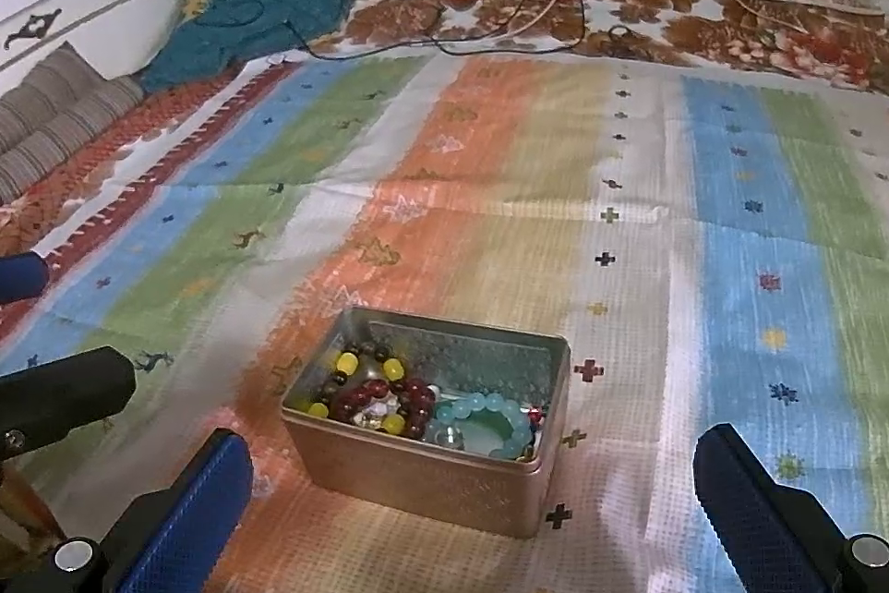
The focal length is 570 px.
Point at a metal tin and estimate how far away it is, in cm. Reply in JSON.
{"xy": [419, 478], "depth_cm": 27.5}
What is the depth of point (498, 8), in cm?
96.7
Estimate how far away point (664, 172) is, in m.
0.556
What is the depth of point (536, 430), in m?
0.340
